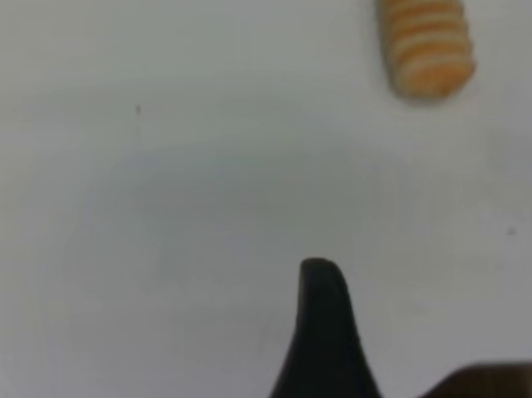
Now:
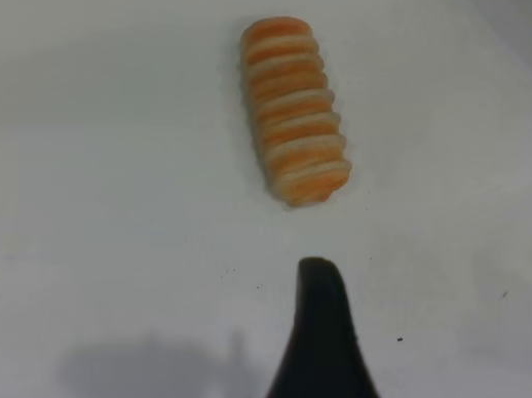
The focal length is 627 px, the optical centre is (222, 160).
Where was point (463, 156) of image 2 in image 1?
out of view
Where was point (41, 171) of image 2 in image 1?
[188, 54]
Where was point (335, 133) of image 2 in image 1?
[462, 32]
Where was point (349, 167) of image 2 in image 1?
[474, 64]
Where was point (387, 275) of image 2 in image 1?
[506, 173]
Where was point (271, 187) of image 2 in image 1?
[394, 82]
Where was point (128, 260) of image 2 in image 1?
[254, 130]
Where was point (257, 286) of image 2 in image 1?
[371, 166]
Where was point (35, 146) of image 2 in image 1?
[185, 35]
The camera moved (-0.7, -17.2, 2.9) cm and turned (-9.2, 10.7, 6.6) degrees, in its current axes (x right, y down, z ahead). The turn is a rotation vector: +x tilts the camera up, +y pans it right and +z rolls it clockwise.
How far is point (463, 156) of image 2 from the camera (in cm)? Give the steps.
In image 1: out of view, so can't triangulate
Depth by eye: about 49.9 cm
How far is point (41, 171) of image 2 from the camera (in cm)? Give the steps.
In image 1: (188, 54)
Lens distortion: small
With the camera's turn undone = (188, 54) rotated by (9.2, -10.7, -6.6) degrees = (45, -46)
Shift in y = -46 - 171 = -217 px
Pixels from centre = -46 - 160 = -206 px
Depth = (focal length * move down - pixels from centre * move ahead) / shift = (627 * (-17.2) - (-206) * 2.9) / (-217) = (-10784.4 - (-597.4)) / (-217) = -10187 / (-217) = 46.9 cm
